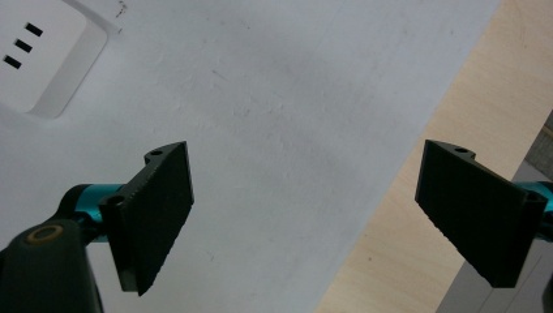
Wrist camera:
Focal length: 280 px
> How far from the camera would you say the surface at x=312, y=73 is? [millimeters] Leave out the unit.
250
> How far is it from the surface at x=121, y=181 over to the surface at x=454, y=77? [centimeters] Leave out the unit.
31.1
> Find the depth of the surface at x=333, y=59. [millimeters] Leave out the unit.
251
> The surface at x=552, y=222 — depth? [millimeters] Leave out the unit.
73
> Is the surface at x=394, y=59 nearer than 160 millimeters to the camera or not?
No
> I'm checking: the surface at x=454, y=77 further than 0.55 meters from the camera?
No
